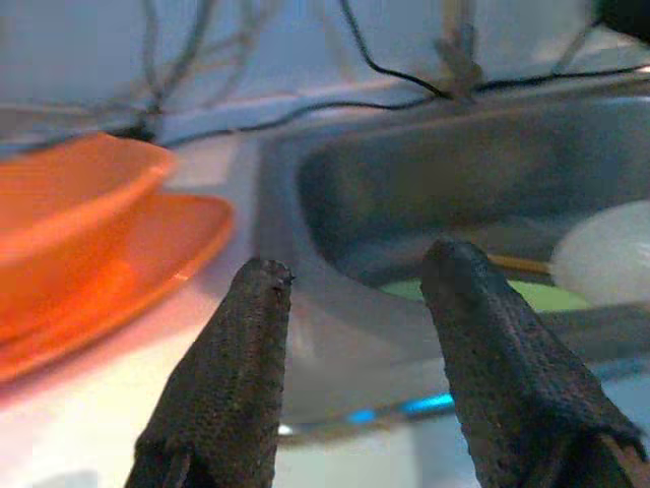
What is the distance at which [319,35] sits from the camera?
1.627 ft

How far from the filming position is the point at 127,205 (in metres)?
0.166

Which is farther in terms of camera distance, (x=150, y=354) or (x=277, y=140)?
(x=277, y=140)

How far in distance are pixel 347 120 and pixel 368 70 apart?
7.3 centimetres

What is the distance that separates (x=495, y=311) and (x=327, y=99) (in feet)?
1.655

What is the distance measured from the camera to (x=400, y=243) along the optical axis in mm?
521

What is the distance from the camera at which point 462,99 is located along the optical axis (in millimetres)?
503

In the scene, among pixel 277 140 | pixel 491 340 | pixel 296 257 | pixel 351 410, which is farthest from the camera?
pixel 277 140

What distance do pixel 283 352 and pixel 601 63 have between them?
679 mm

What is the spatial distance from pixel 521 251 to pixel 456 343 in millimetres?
491

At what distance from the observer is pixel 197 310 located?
0.209 meters

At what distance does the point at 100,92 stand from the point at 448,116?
1.370 ft

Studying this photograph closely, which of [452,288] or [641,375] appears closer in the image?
[452,288]

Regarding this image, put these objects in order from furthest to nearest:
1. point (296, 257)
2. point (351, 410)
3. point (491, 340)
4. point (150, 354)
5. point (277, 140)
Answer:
point (277, 140)
point (296, 257)
point (150, 354)
point (351, 410)
point (491, 340)

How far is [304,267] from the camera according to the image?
0.760ft

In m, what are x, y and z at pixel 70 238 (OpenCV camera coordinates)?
(-0.092, -0.003, 0.145)

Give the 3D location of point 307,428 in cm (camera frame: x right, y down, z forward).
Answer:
(-0.6, 6.1, 13.8)

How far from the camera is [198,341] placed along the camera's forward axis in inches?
2.75

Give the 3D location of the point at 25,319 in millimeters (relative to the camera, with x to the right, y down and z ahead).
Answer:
(-124, 30, 168)

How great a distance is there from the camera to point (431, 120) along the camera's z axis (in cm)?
48.4

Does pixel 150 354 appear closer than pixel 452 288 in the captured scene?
No

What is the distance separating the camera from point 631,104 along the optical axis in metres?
0.474

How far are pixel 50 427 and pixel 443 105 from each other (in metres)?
0.510
